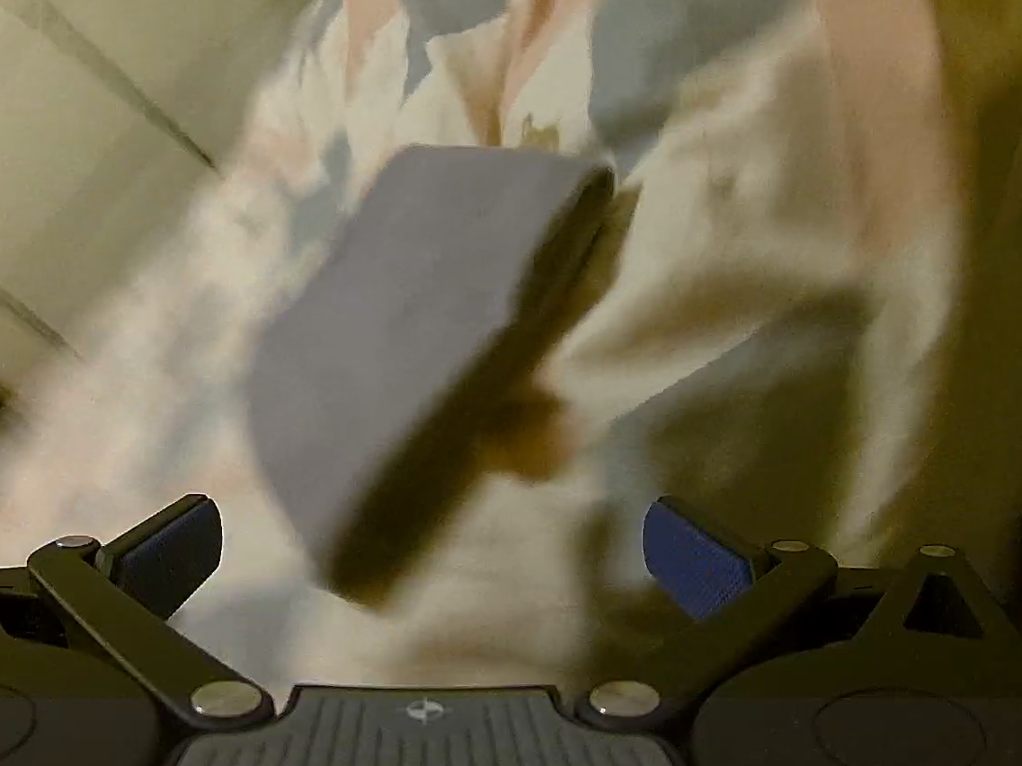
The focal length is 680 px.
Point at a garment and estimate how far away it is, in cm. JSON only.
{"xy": [425, 327], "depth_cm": 28.9}
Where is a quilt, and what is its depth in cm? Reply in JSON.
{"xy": [704, 13], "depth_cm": 26.1}
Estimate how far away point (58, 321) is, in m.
2.278
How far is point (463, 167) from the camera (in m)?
0.329
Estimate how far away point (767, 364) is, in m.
0.224
